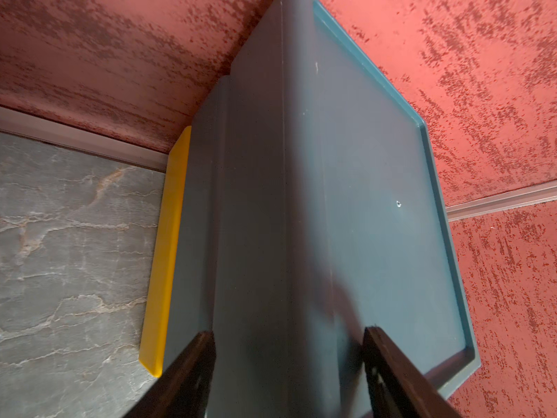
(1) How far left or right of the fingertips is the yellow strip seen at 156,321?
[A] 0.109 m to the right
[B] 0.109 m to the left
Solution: B
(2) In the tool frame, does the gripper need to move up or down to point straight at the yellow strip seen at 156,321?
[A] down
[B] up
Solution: A
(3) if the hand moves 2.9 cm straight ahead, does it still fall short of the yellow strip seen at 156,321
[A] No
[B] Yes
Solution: B
